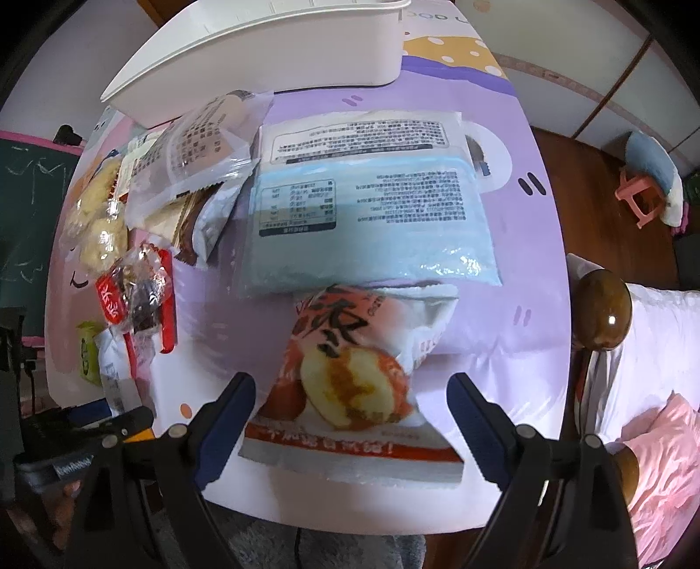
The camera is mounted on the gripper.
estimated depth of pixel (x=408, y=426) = 89mm
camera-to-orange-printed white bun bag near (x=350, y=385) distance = 95mm
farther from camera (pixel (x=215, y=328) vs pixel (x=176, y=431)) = pixel (x=215, y=328)
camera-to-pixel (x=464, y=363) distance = 146mm
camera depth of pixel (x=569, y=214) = 784mm
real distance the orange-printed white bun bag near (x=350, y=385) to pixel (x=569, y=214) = 1198mm
